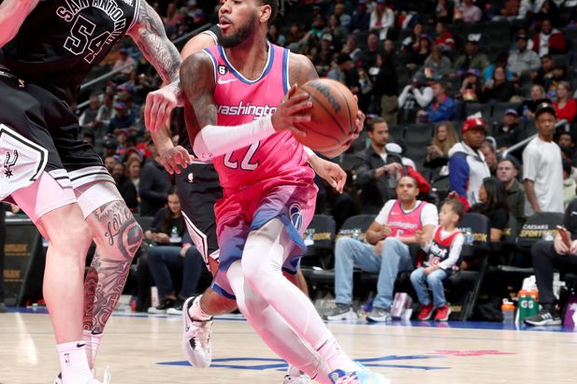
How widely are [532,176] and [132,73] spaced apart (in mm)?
10811

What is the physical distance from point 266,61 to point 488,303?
636cm

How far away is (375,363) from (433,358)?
0.55 m

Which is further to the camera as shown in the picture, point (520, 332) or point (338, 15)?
point (338, 15)

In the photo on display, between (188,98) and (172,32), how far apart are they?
17848 mm

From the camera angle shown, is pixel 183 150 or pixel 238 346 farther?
pixel 238 346

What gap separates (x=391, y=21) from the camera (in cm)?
1738

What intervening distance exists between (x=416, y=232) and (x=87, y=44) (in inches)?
250

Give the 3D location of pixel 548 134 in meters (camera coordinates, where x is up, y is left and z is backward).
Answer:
(0.60, -2.69, -10.36)

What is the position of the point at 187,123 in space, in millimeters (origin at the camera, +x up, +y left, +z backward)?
(281, 415, -4070)

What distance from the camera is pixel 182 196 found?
5595 millimetres

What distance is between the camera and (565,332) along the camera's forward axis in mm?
8356

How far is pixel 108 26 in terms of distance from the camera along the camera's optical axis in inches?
154

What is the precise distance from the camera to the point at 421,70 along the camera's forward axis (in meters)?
15.4

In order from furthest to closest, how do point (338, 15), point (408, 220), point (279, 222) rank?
point (338, 15) → point (408, 220) → point (279, 222)

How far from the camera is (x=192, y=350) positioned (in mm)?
4749

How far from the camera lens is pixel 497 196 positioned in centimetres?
1002

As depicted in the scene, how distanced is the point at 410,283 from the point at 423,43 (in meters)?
6.68

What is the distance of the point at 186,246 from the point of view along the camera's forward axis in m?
10.7

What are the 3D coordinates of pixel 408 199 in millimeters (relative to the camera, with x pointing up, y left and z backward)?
(-75, -1189, -9896)

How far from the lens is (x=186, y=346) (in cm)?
476

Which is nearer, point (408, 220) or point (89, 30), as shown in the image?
point (89, 30)

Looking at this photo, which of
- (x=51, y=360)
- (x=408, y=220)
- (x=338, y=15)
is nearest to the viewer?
(x=51, y=360)
